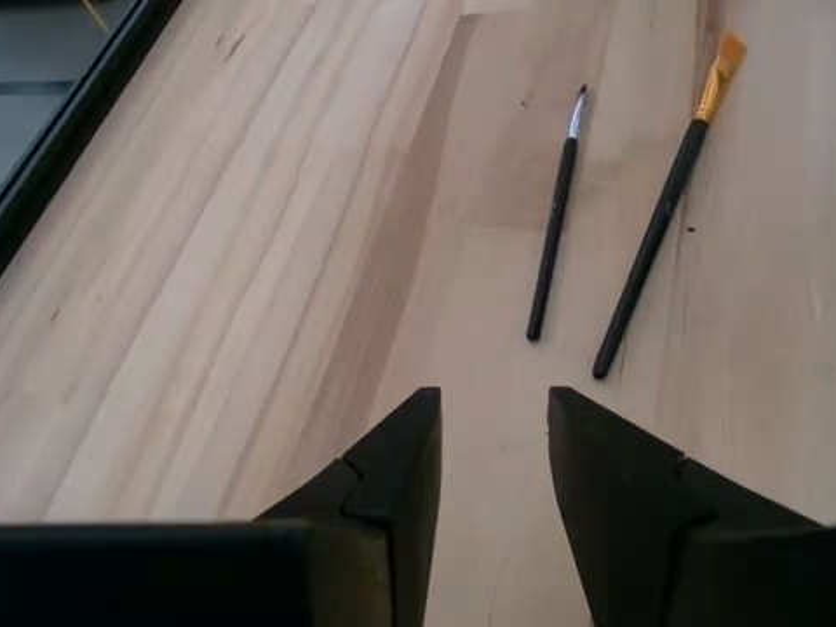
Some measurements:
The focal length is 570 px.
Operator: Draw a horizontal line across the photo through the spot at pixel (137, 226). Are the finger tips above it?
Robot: No.
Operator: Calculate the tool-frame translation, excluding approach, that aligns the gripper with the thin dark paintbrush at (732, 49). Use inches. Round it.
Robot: 5 inches right; 3 inches up.
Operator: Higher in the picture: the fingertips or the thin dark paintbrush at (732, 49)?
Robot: The thin dark paintbrush at (732, 49).
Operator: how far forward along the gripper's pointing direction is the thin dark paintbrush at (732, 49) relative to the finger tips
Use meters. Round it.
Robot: ~0.20 meters.
